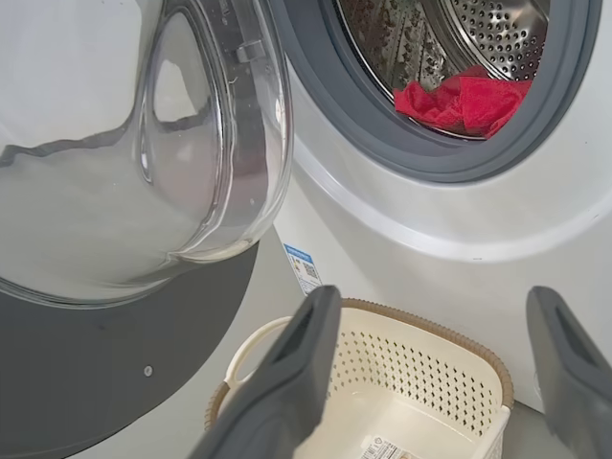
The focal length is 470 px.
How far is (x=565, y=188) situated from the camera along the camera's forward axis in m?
0.318

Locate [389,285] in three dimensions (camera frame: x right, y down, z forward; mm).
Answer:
(98, 66, 553)

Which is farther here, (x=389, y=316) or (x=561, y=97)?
(x=389, y=316)

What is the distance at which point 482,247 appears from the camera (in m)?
0.413

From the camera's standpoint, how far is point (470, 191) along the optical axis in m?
0.396

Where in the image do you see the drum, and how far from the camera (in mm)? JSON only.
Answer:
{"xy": [495, 13], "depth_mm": 591}

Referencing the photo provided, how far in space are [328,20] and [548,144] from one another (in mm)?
274

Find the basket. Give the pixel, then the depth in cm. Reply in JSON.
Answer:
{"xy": [419, 358], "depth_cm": 52.0}

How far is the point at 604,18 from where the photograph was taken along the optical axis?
24.2 cm

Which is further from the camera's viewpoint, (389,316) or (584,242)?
(389,316)

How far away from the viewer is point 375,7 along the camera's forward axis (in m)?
0.554

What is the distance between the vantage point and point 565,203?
32.3 centimetres

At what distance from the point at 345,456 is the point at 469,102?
1.339 feet

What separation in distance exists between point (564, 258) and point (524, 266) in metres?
0.043

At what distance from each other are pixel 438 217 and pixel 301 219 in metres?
0.218

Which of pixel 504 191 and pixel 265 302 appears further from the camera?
pixel 265 302

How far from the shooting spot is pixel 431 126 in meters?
0.470

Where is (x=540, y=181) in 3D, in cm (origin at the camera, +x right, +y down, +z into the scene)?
(17.9, -3.7, 33.4)

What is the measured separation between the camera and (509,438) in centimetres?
47.6
